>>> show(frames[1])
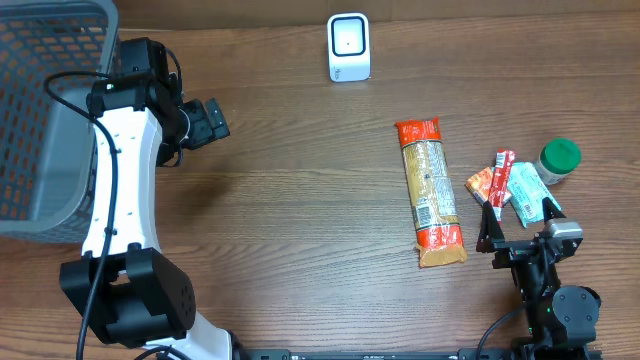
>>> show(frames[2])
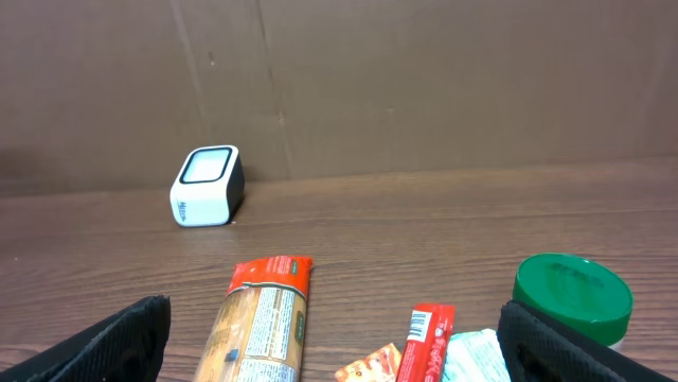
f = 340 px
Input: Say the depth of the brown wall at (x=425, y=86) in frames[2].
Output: 56.3 cm.
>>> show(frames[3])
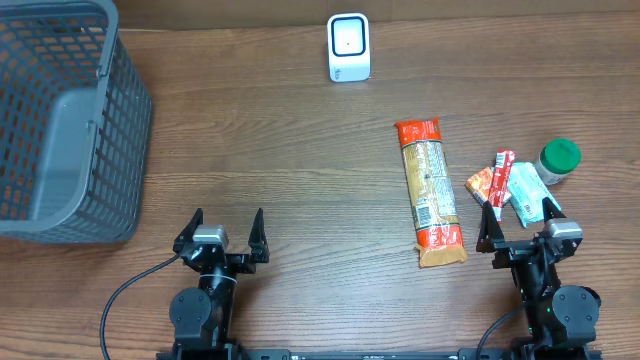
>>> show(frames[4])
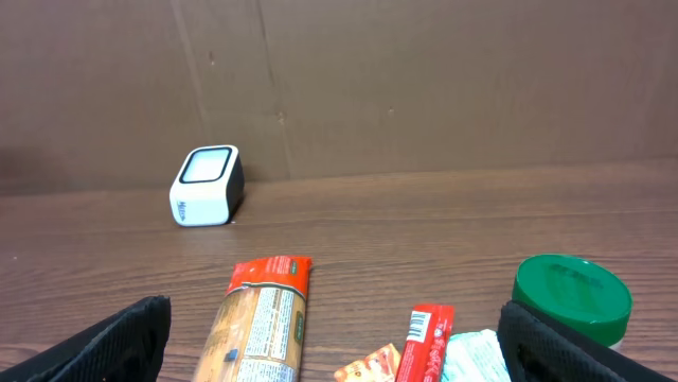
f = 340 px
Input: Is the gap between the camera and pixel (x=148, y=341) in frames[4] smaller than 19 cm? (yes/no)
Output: Yes.
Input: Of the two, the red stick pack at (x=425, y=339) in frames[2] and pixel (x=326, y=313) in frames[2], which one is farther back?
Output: Pixel (x=326, y=313) in frames[2].
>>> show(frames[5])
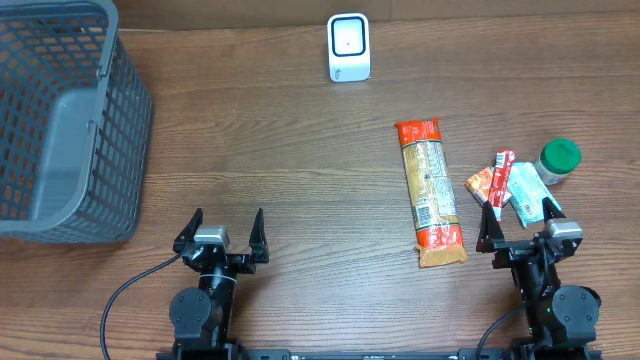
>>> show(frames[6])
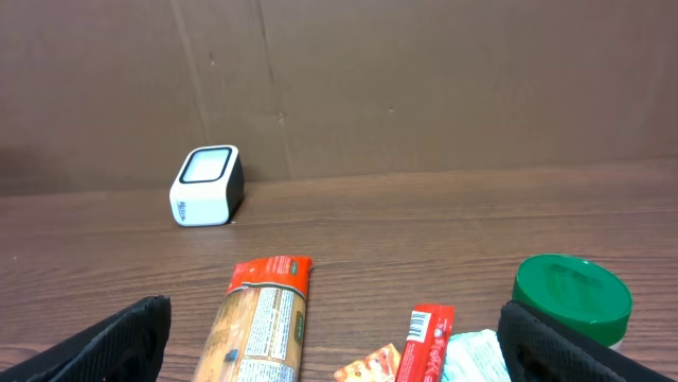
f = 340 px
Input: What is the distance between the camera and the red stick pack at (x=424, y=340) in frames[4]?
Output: 25.8 cm.
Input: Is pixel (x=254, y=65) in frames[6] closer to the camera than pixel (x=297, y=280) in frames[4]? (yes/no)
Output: No.
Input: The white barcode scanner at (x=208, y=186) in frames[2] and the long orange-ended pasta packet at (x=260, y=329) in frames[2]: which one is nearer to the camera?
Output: The long orange-ended pasta packet.
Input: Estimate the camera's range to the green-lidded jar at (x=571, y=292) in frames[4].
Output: 22.3 cm.
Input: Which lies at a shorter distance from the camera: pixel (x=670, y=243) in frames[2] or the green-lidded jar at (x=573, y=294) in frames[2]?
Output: The green-lidded jar at (x=573, y=294) in frames[2].
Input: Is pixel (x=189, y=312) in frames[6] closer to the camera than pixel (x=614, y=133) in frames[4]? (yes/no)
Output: Yes.
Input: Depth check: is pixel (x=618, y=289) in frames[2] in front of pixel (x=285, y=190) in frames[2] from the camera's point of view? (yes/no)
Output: Yes.
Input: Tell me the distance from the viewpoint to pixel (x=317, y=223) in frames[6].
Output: 50.0 cm.
